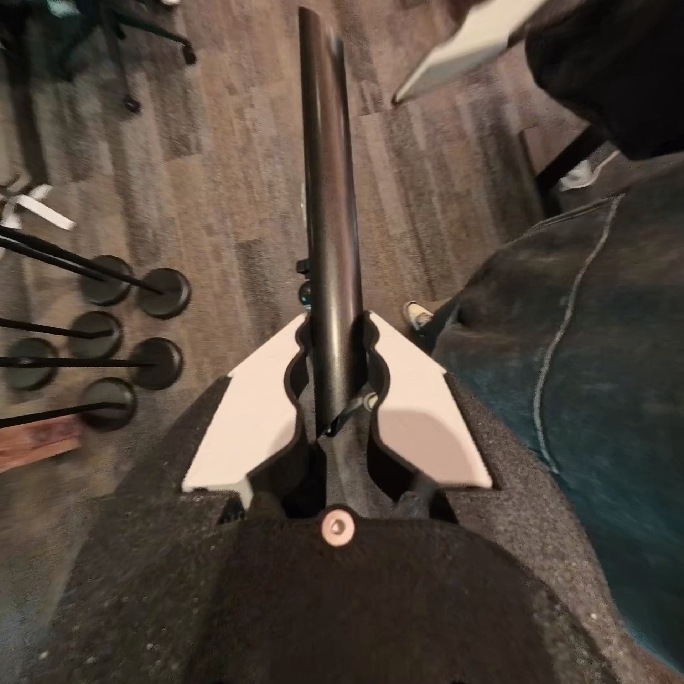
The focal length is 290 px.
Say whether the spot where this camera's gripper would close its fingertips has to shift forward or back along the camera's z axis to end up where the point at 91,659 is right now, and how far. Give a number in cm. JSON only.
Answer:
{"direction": "back", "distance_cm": 11.5}

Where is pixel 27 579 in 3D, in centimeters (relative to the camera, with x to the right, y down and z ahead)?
(-139.5, 105.4, 127.4)

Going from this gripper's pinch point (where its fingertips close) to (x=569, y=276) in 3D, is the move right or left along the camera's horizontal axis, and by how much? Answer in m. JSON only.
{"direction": "right", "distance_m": 0.209}

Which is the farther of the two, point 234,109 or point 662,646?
point 234,109

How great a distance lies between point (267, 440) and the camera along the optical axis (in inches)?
2.82

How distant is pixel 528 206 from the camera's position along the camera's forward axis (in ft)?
4.598

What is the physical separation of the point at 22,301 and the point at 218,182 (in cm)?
109.0

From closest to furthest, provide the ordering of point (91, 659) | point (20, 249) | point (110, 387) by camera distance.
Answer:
1. point (91, 659)
2. point (20, 249)
3. point (110, 387)

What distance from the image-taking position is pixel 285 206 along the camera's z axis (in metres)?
1.406

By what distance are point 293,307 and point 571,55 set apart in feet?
3.968

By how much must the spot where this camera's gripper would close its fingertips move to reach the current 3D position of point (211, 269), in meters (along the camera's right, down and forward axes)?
(-0.631, -0.333, 1.231)

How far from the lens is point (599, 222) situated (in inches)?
10.66

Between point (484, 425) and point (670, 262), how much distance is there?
229 millimetres

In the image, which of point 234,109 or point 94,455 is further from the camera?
point 234,109

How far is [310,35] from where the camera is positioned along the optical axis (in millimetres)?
159

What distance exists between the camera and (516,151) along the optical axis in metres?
1.420

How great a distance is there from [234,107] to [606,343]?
1861 millimetres

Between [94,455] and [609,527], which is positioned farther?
[94,455]

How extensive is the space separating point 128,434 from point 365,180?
64.86 inches

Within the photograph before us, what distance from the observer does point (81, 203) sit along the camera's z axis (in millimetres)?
1409

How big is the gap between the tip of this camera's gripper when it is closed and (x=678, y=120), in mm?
344

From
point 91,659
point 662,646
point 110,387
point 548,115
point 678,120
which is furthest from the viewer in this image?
point 548,115

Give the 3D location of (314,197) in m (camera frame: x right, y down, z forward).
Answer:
(-0.014, -0.074, 0.147)

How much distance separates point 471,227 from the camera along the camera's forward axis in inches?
54.97

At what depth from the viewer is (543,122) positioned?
56.28 inches

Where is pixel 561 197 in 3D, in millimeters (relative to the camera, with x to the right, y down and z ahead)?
(1076, -708, 1404)

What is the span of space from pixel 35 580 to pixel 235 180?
80.28 inches
